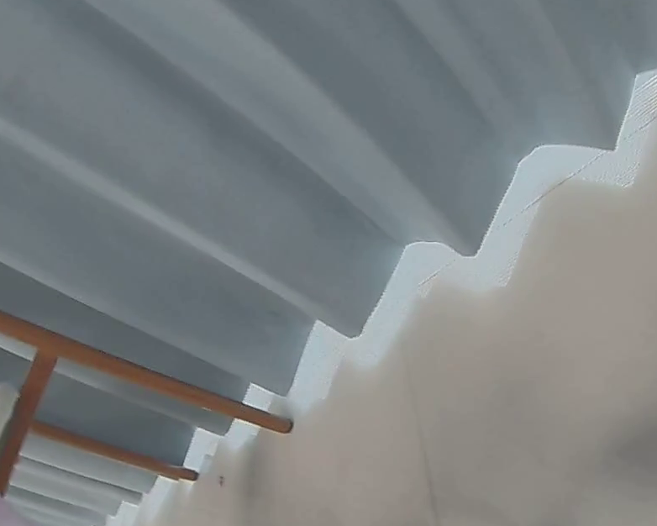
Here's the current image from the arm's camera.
Looking through the camera, the surface at (52, 104) is about 408 mm away.
Looking through the camera, the surface at (118, 34) is about 408 mm away.
The distance between the camera and the surface at (424, 101) comes out to 467 mm.
The surface at (570, 283) and the surface at (118, 34) sit about 514 mm from each other.
The distance from the camera to the surface at (257, 79) is 426 mm.
